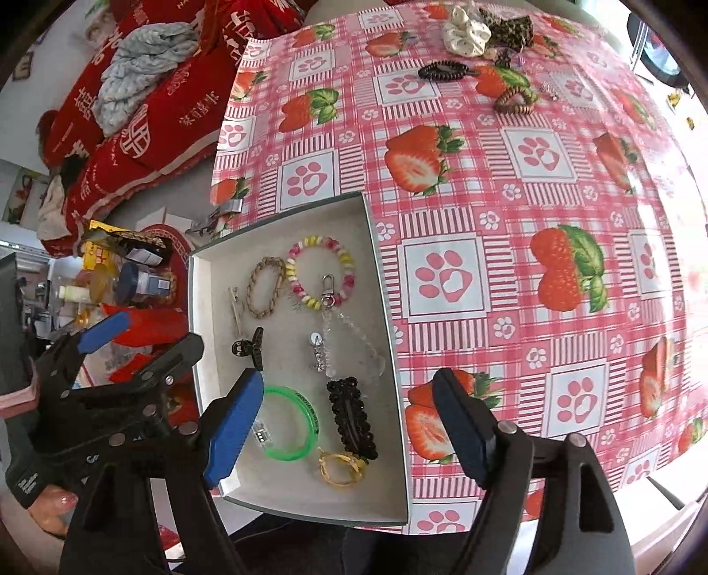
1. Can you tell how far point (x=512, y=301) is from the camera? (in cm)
19.8 cm
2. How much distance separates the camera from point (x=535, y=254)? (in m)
0.194 m
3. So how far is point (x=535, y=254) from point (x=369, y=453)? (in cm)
22.6 cm
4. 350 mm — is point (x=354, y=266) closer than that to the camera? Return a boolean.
true
